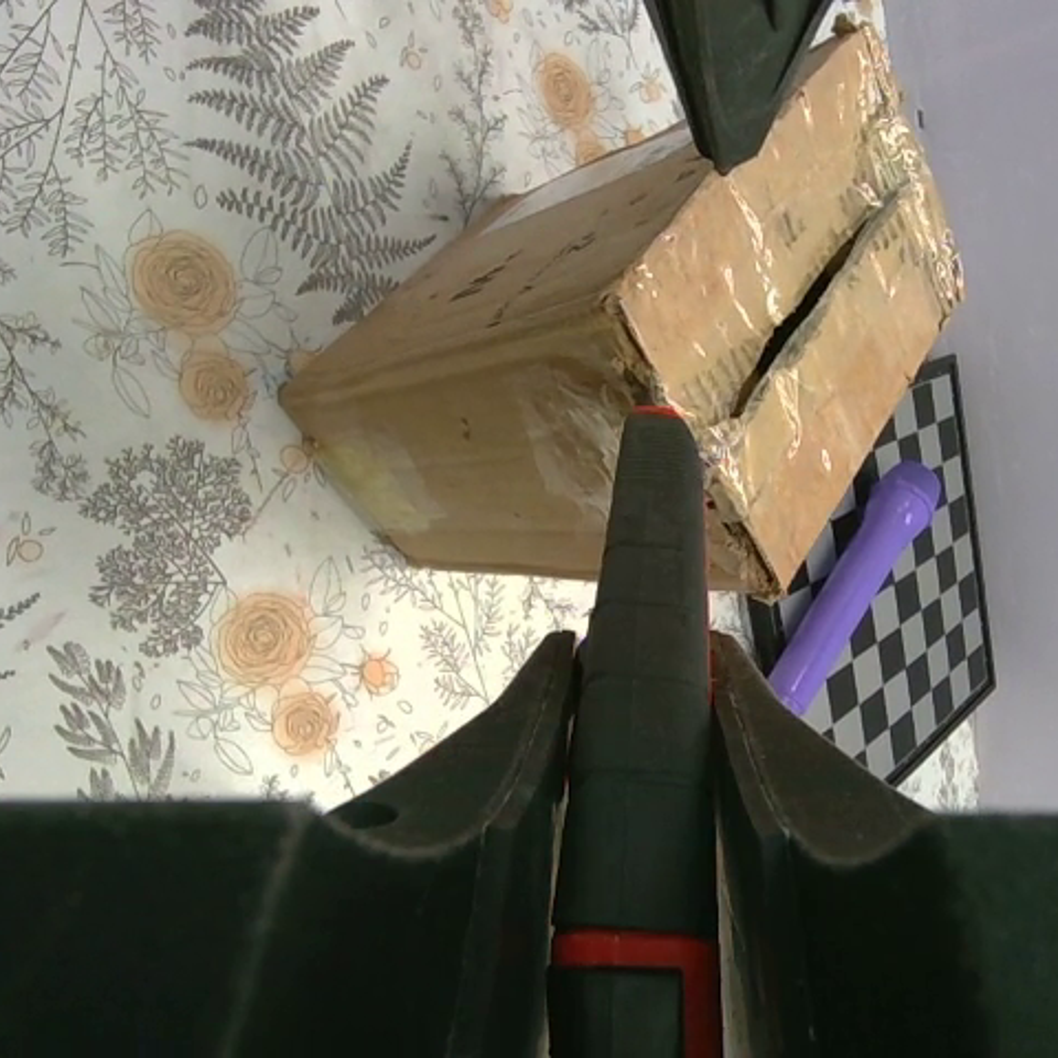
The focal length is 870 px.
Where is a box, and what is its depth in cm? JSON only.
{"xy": [770, 298], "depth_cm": 25.4}
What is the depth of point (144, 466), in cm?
33.0
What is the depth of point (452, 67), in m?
0.421
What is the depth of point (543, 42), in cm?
45.9
